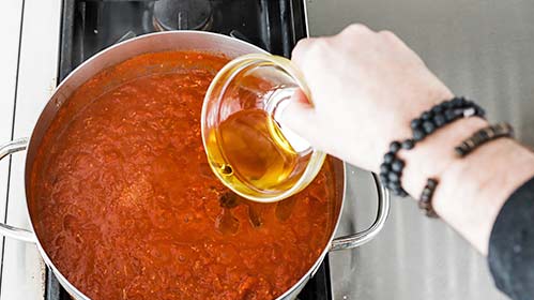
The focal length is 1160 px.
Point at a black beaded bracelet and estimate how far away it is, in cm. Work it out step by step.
Pixel: (421, 134)
Edge pixels: (380, 179), (463, 98)
Span in the image = sqrt((463 - 380)^2 + (179 - 98)^2) = 116 px
Real span ≈ 8.3 cm
Distance = focal length * real span / span in the image = 1160 * 8.3 / 116 = 83.0 cm
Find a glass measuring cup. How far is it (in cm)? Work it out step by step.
Pixel: (257, 129)
Edge pixels: (242, 56), (271, 201)
Span in the image = sqrt((271 - 242)^2 + (201 - 56)^2) = 148 px
Real span ≈ 13.4 cm
Distance = focal length * real span / span in the image = 1160 * 13.4 / 148 = 105.0 cm
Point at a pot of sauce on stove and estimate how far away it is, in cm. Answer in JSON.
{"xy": [164, 201], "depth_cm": 112.7}
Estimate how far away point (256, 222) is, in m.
1.121
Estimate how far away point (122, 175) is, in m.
1.141
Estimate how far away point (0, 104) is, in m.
1.230
